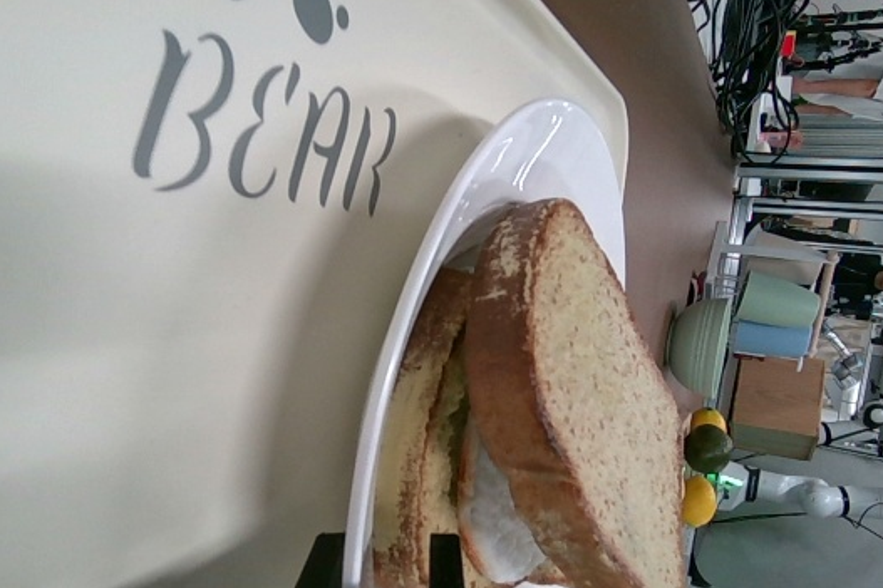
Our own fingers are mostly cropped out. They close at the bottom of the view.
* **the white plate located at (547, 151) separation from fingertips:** 15 cm
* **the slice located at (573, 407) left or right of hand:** right
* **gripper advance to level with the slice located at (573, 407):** 2 cm
